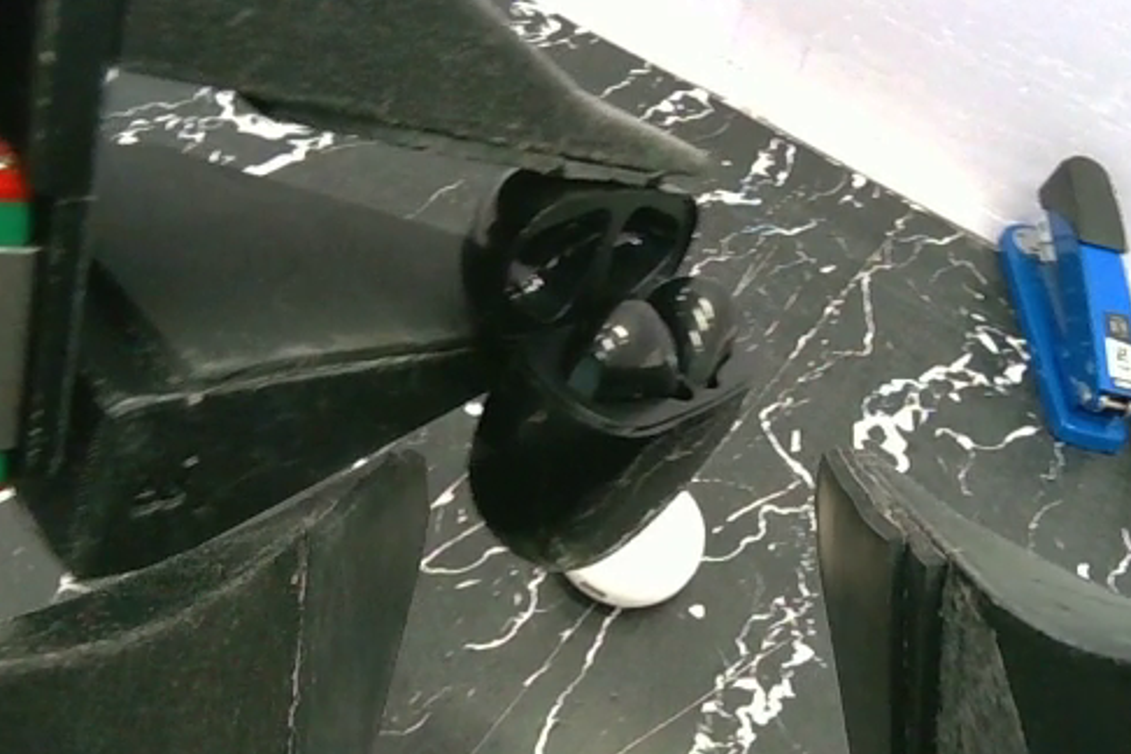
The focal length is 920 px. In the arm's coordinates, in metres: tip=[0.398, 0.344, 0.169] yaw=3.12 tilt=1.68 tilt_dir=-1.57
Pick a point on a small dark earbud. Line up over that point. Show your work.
Small dark earbud: pixel (696, 306)
Spot straight below the gripper: (619, 463)
Error right in the image ≈ 0.004 m
Error up in the image ≈ -0.001 m
Image right, in the arm's axes = (cos(yaw), sin(yaw)) = (cos(3.12), sin(3.12)) = (-1.000, 0.022)
Image up, in the arm's axes = (-sin(yaw), cos(yaw)) = (-0.022, -1.000)
Move = error right × image right + error up × image up = 0.004 × (-1.000, 0.022) + (-0.001) × (-0.022, -1.000) = (-0.004, 0.001) m
Target = tip + move = (0.398, 0.344) + (-0.004, 0.001) = (0.394, 0.345) m
Distance to move = √((-0.004)² + 0.001²) = 0.004 m
Lined up before the move (within 0.02 m)? 0.004 < 0.02, so yes
